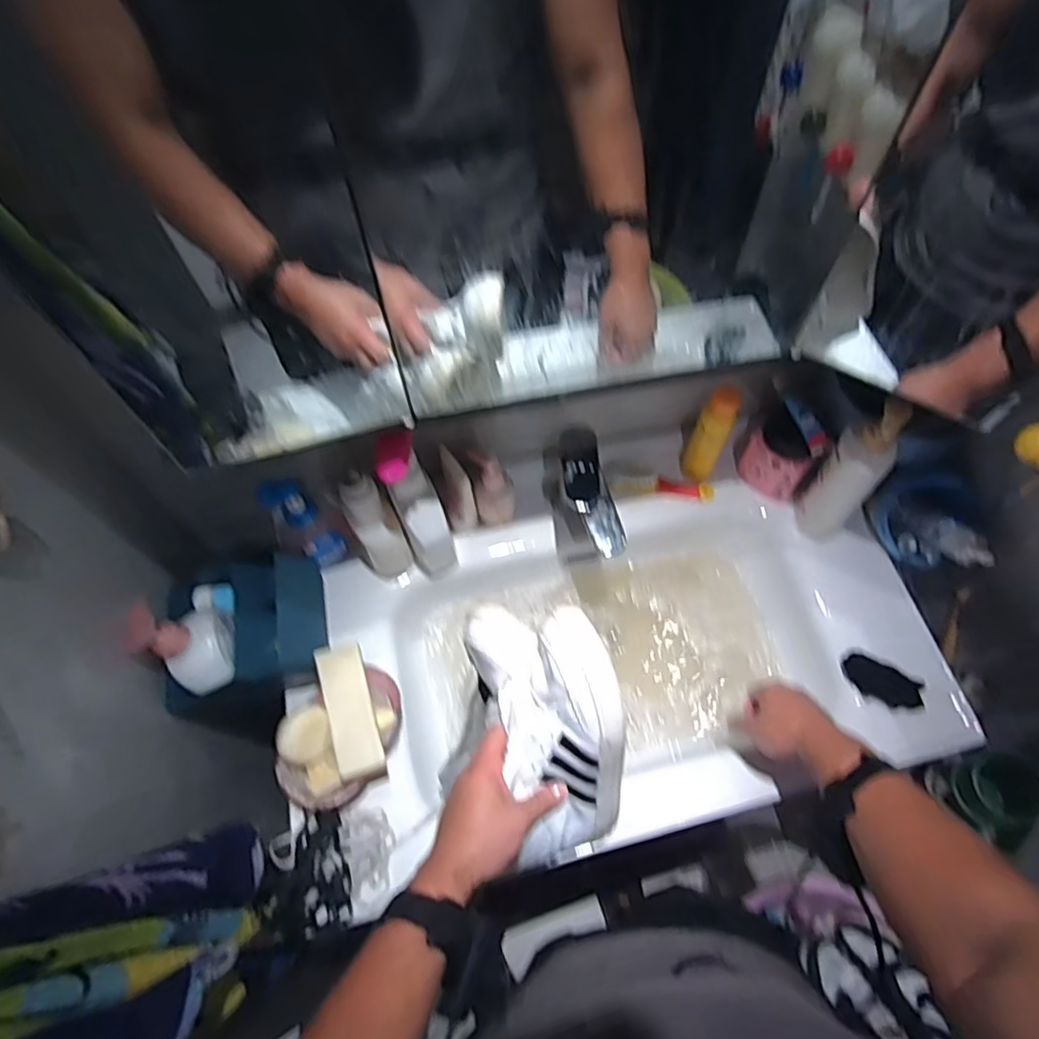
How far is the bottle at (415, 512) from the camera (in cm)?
74.3
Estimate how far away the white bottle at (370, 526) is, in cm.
77.8
